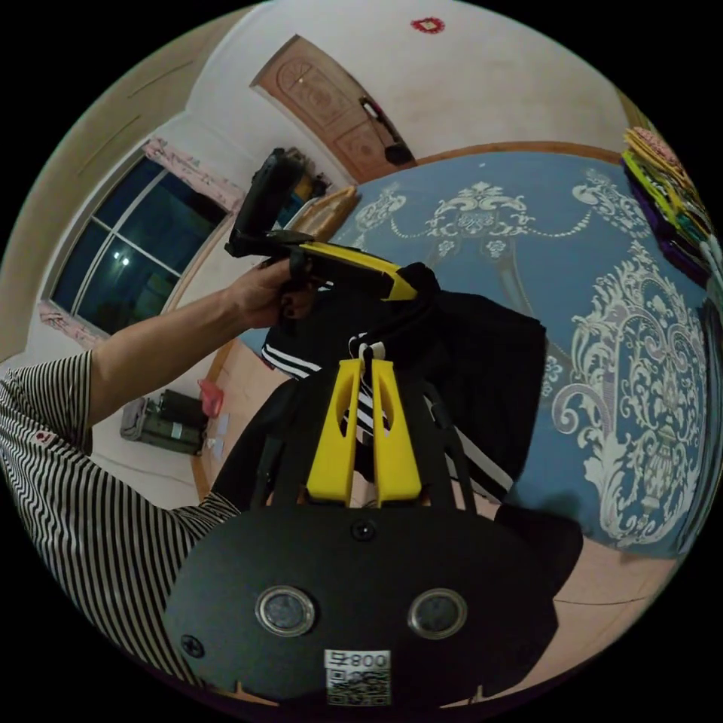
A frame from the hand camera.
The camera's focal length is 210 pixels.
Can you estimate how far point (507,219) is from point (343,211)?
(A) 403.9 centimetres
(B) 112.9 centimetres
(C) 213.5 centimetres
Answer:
B
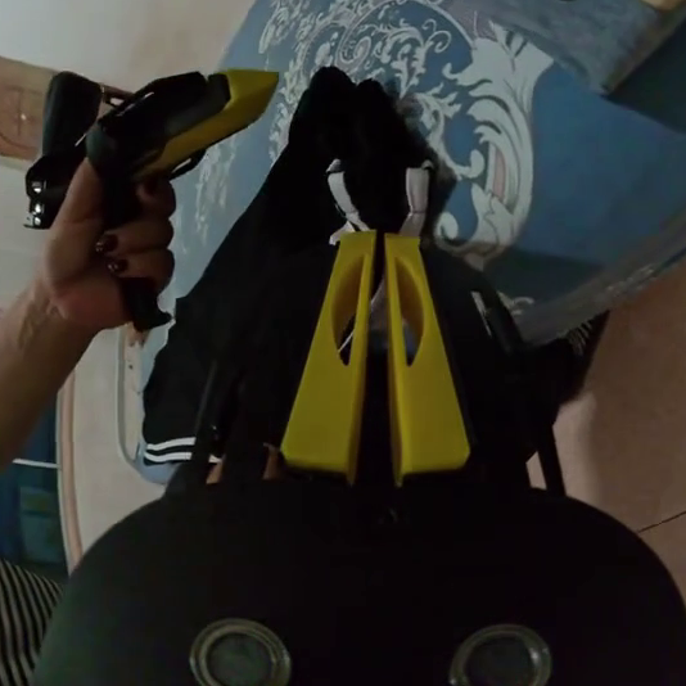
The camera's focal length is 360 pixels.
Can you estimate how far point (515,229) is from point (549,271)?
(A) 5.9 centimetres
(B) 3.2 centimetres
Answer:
A
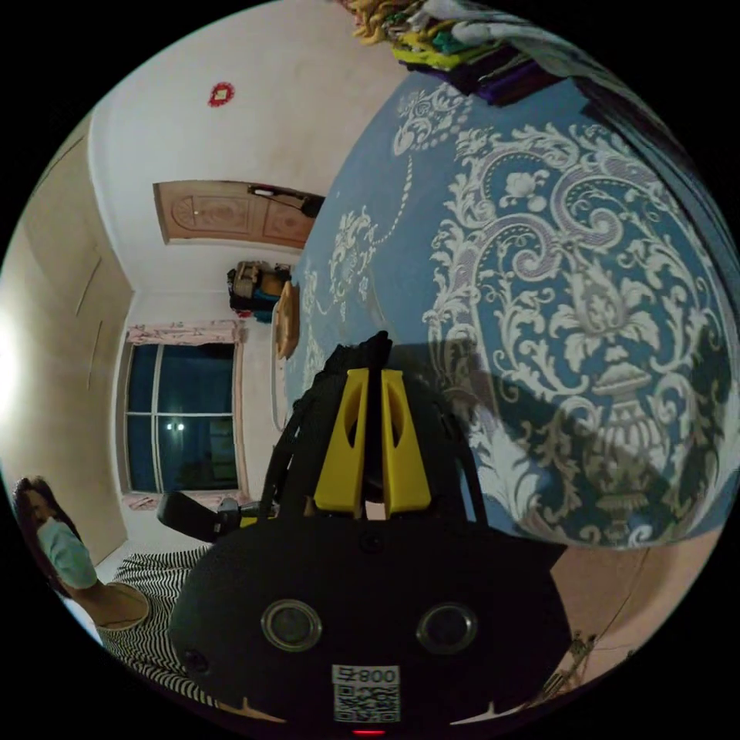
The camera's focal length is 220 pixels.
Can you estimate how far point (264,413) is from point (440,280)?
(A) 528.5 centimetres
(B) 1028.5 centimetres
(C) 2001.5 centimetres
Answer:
A
